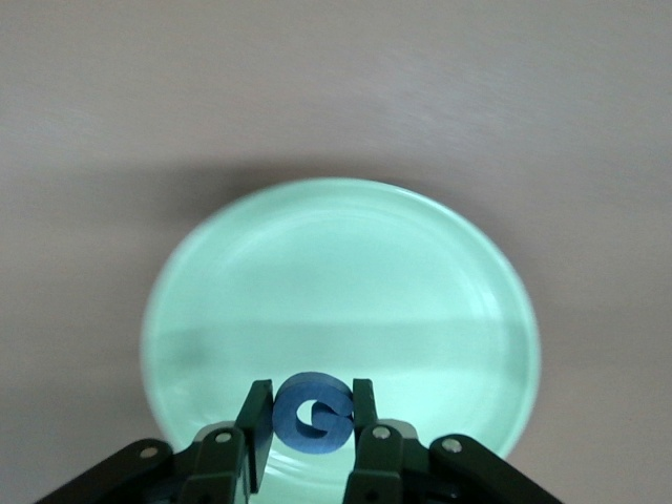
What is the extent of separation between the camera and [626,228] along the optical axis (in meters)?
0.205

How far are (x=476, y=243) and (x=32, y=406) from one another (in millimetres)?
277

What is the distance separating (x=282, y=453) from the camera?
24.1cm

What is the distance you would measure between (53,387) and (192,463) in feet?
0.621

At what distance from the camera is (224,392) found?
0.234 m

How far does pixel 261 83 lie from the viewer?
0.196 metres

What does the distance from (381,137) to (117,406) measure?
0.726ft

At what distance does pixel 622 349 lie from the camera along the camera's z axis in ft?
0.726

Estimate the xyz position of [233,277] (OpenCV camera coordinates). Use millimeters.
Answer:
(-56, 13, 217)

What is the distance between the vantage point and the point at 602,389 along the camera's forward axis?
0.747ft

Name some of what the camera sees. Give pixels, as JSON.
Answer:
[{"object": "blue letter", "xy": [311, 413]}]

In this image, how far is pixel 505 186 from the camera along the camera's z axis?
0.203 meters

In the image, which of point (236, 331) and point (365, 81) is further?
point (236, 331)

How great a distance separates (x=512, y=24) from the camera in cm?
18.4

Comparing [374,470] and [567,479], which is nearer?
[374,470]

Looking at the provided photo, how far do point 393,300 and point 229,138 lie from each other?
119mm

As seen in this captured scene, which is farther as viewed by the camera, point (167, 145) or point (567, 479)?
point (567, 479)

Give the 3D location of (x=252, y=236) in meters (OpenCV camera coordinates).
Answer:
(-0.044, -0.009, 0.207)
